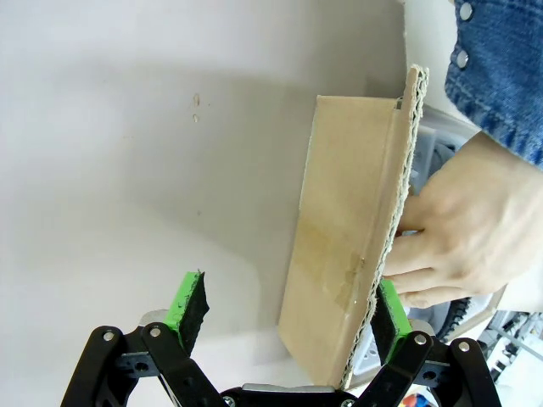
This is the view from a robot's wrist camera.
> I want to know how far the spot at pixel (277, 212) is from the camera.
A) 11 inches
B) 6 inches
A
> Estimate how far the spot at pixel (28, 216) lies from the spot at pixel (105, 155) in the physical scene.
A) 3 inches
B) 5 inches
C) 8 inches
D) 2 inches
A
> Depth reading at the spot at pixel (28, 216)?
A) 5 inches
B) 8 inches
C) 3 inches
B
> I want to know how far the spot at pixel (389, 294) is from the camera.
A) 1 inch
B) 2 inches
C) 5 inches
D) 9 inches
C
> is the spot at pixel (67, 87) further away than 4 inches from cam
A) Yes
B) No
A
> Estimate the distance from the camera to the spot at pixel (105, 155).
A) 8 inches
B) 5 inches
A
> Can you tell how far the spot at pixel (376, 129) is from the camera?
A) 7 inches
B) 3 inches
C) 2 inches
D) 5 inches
A
